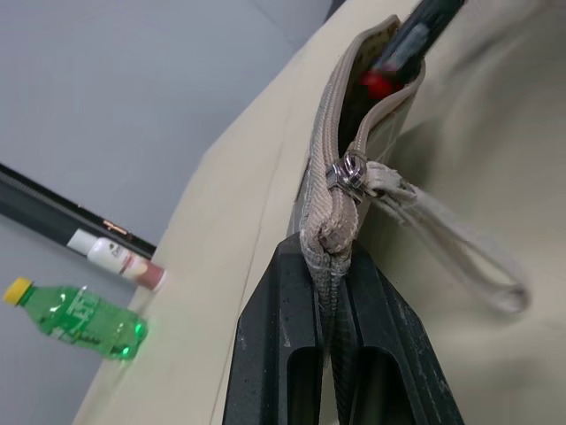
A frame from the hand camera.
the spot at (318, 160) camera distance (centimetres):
8.7
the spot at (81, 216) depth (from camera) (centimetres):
81.4
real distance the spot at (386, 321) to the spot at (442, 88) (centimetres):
20.3
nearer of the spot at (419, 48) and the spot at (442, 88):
spot at (419, 48)
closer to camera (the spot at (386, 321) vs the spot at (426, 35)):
spot at (386, 321)
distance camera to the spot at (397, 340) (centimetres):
6.2
